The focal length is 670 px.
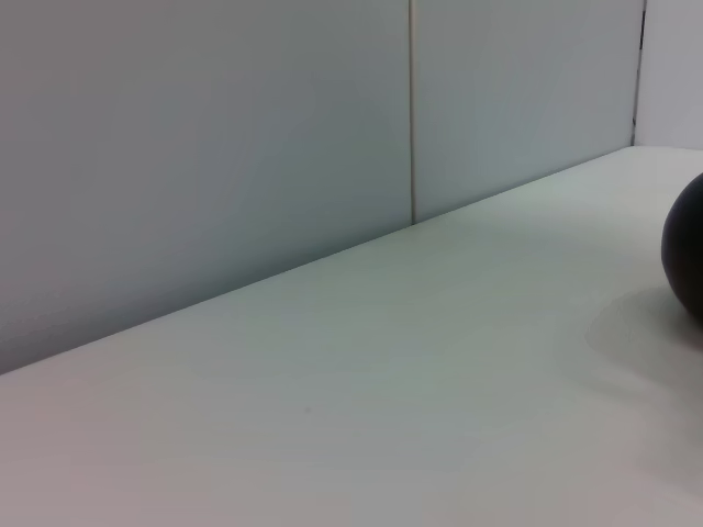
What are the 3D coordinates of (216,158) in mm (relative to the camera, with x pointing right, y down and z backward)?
(-85, -72, -446)

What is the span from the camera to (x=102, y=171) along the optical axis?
39.7 cm

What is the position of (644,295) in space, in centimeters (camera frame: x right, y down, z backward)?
(18.6, 1.8, -41.8)

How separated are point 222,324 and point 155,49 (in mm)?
170

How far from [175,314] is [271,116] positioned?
0.152 metres

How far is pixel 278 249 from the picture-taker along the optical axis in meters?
0.500

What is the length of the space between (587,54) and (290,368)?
0.551 m

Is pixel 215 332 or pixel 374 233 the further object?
pixel 374 233

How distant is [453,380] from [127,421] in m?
0.159

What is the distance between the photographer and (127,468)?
0.935 feet

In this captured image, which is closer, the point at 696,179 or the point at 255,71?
the point at 696,179

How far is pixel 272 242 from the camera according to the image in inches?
19.45

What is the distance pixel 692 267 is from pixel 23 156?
1.177 ft

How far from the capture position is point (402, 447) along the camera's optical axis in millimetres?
286

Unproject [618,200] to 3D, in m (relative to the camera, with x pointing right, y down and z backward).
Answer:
(0.254, -0.061, -0.624)

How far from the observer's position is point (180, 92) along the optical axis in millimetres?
417

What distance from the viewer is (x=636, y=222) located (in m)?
0.559

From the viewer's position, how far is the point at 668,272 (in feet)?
1.228

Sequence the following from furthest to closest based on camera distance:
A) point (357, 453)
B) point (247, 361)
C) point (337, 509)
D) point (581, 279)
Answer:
point (581, 279) > point (247, 361) > point (357, 453) > point (337, 509)

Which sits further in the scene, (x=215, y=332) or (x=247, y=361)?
(x=215, y=332)

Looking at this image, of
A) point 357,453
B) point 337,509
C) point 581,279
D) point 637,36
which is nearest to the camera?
point 337,509

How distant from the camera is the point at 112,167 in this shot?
0.401 m

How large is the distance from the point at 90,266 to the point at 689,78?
27.88 inches
